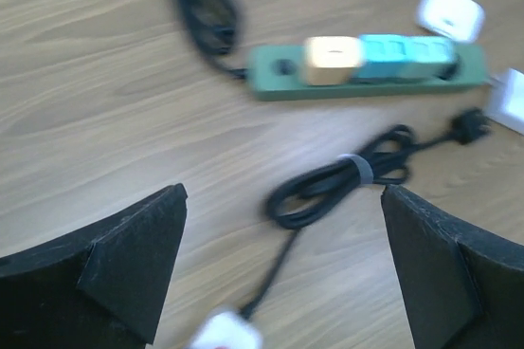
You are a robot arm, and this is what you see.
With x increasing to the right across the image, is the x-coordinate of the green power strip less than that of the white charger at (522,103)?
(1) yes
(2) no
1
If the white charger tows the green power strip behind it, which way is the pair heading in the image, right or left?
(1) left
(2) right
2
